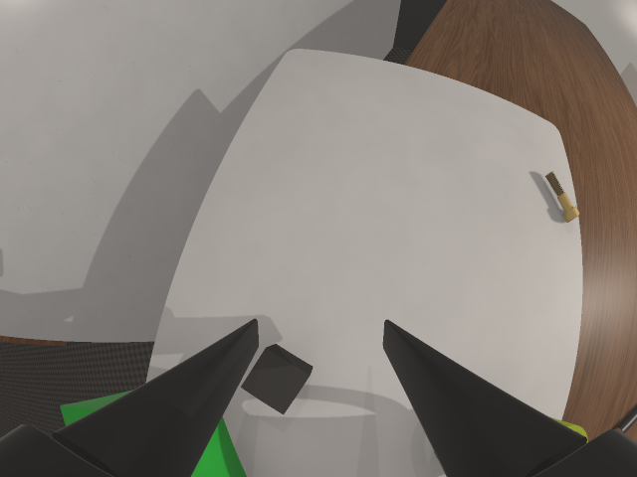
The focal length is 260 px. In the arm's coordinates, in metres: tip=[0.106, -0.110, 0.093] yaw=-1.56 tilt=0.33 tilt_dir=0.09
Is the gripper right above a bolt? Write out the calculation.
Bolt: pixel (562, 199)
Where the gripper would land: (322, 332)
Gap right in the picture ≈ 0.241 m
Gap up in the picture ≈ 0.102 m
Picture right, in the arm's axes = (cos(yaw), sin(yaw)) = (cos(-1.56), sin(-1.56)) = (0.011, -1.000)
Picture up, in the arm's axes = (-sin(yaw), cos(yaw)) = (1.000, 0.011)
Move = gap right · picture right + gap up · picture up = 0.241 · (0.011, -1.000) + 0.102 · (1.000, 0.011) = (0.105, -0.240) m
New position = tip + move = (0.106, -0.110) + (0.105, -0.240) = (0.211, -0.350) m
Length of the move = √(0.105² + (-0.240)²) = 0.262 m
Lined up (within 0.02 m)? 0.262 ≥ 0.02, so no
